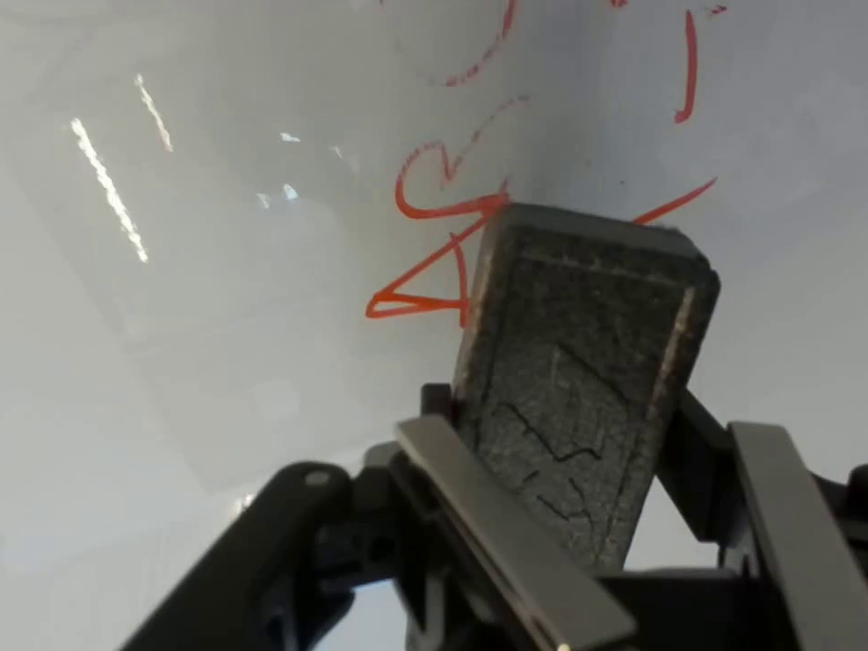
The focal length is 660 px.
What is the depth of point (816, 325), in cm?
28.1
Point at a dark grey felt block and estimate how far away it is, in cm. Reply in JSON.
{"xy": [575, 363], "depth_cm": 13.8}
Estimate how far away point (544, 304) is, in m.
0.13
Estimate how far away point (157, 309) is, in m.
0.23
